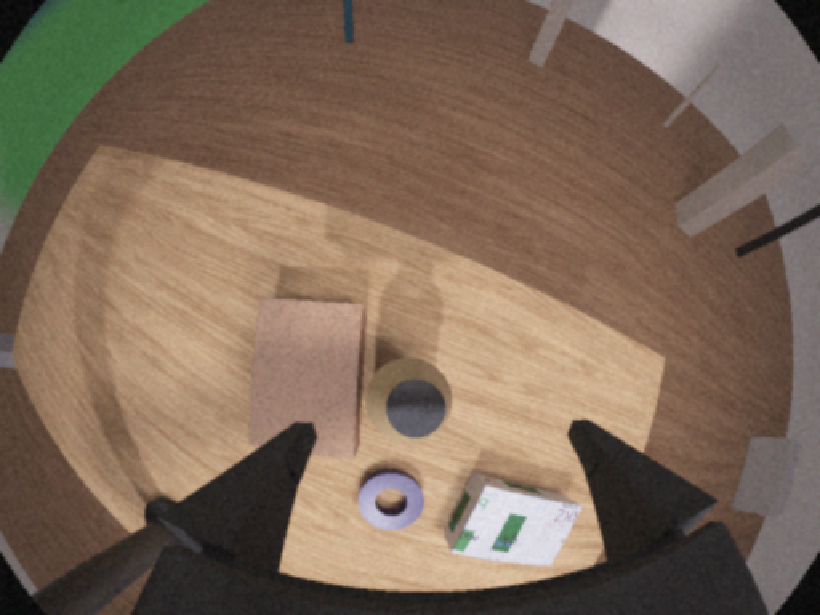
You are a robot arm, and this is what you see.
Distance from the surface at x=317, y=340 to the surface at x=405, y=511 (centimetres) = 18.7
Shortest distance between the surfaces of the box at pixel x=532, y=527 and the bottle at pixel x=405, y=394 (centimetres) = 8.8
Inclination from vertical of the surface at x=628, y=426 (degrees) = 90
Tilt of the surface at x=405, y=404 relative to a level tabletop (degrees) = 0
